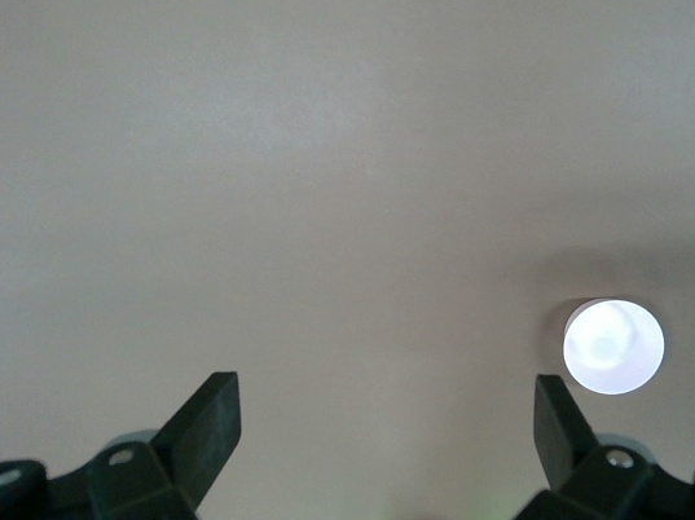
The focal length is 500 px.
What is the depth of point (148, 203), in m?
0.643
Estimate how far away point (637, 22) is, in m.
0.583
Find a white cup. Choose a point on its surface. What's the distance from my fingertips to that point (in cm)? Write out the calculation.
Where the fingertips would meet: at (386, 404), depth ~ 16.4 cm
White cup: at (615, 347), depth ~ 63.3 cm
Forward = object depth - fingertip depth = 63.3 - 16.4 = 46.9 cm
Right of the fingertips ~ 26.0 cm
Down from the fingertips ~ 10.5 cm
Total distance = sqrt(forward**2 + right**2 + down**2) = sqrt(46.9**2 + 26.0**2 + 10.5**2) = 54.6 cm
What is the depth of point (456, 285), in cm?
63.7
